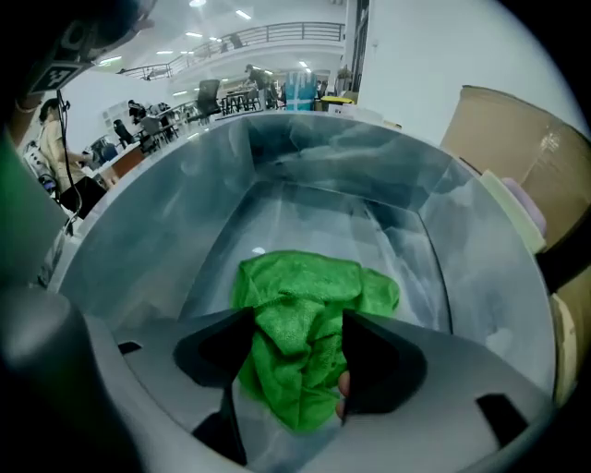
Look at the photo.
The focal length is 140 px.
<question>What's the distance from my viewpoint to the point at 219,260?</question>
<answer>roughly 156 mm</answer>
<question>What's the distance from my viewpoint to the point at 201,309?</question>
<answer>roughly 122 mm</answer>
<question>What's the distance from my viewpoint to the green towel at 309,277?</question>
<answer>roughly 133 mm</answer>
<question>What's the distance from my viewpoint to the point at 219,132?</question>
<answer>roughly 127 mm</answer>
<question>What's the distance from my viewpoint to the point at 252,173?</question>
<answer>roughly 233 mm</answer>
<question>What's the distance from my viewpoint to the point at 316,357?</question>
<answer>roughly 86 mm</answer>
